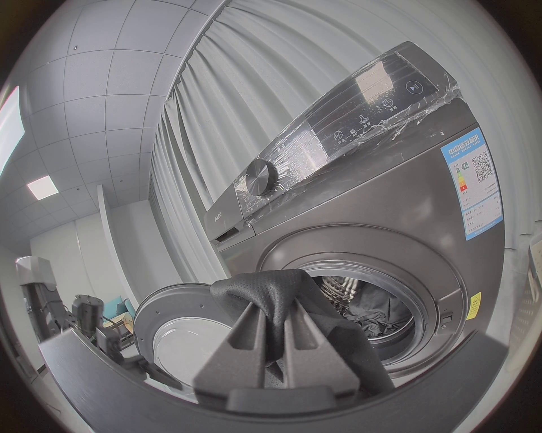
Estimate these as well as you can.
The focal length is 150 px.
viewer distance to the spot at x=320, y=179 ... 0.182 m.
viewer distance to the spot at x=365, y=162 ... 0.143 m.
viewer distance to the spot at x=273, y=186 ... 0.224 m.
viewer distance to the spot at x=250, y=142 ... 0.882 m.
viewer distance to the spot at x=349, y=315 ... 0.390 m.
